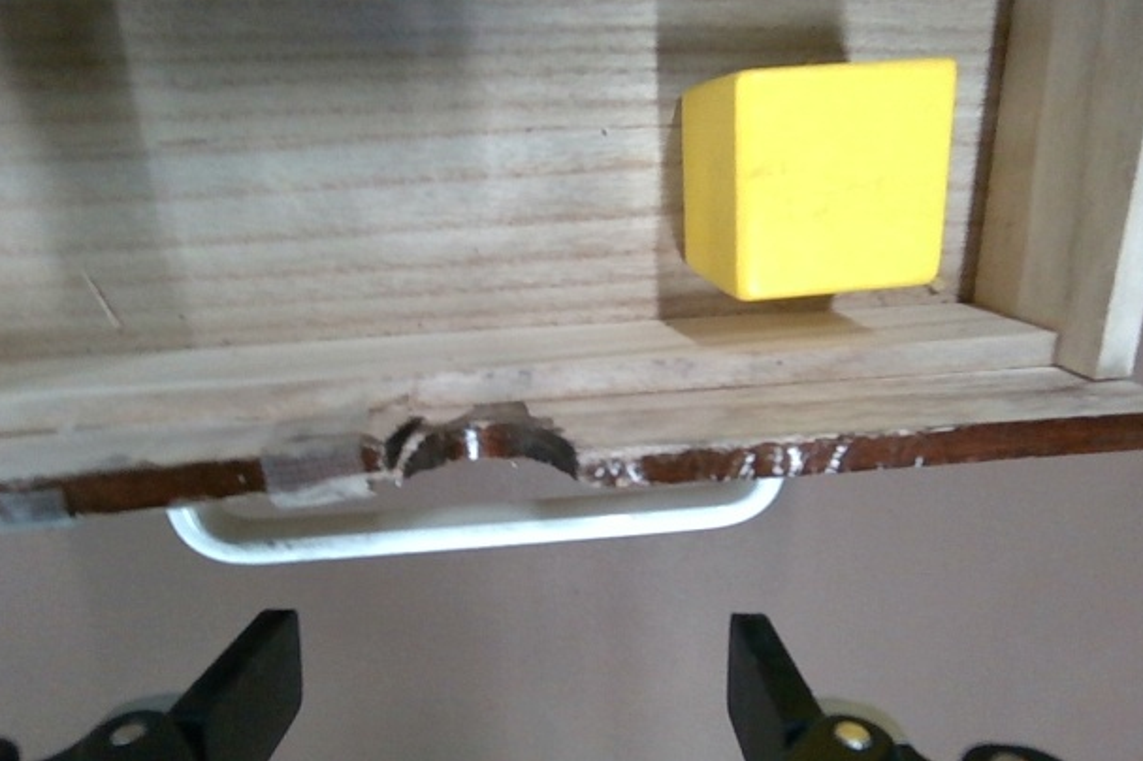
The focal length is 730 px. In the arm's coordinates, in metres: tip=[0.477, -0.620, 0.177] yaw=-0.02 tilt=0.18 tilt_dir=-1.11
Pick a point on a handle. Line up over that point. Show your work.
Handle: at (211, 530)
Going straight down, the gripper lands at: (507, 519)
Gap right in the picture ≈ -0.079 m
Gap up in the picture ≈ 0.015 m
Picture right, in the arm's axes = (cos(yaw), sin(yaw)) = (cos(-0.02), sin(-0.02)) = (1.000, -0.020)
Picture up, in the arm's axes = (-sin(yaw), cos(yaw)) = (0.020, 1.000)
Move = gap right * picture right + gap up * picture up = -0.079 * (1.000, -0.020) + 0.015 * (0.020, 1.000) = (-0.079, 0.017) m
New position = tip + move = (0.477, -0.620) + (-0.079, 0.017) = (0.398, -0.603) m
Length of the move = sqrt((-0.079)^2 + 0.017^2) = 0.081 m
Lined up to begin with (within 0.02 m)? 0.081 >= 0.02, so no
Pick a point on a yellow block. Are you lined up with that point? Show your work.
Yellow block: at (814, 164)
Going straight down, the gripper lands at: (507, 519)
Gap right in the picture ≈ 0.069 m
Gap up in the picture ≈ 0.105 m
Picture right, in the arm's axes = (cos(yaw), sin(yaw)) = (cos(-0.02), sin(-0.02)) = (1.000, -0.020)
Picture up, in the arm's axes = (-sin(yaw), cos(yaw)) = (0.020, 1.000)
Move = gap right * picture right + gap up * picture up = 0.069 * (1.000, -0.020) + 0.105 * (0.020, 1.000) = (0.071, 0.104) m
New position = tip + move = (0.477, -0.620) + (0.071, 0.104) = (0.548, -0.516) m
Length of the move = sqrt(0.071^2 + 0.104^2) = 0.126 m
Lined up (within 0.02 m)? 0.126 >= 0.02, so no
